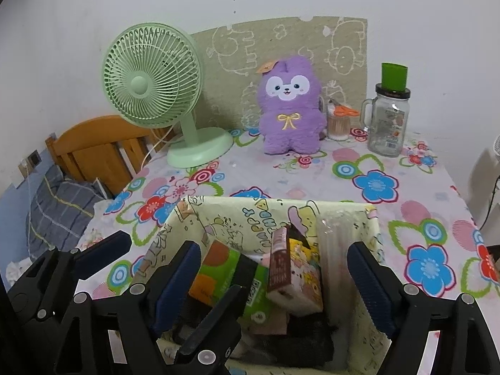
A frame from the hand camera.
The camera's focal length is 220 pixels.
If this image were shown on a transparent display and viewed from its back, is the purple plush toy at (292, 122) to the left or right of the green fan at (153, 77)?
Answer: left
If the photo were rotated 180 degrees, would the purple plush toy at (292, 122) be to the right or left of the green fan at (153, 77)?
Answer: left
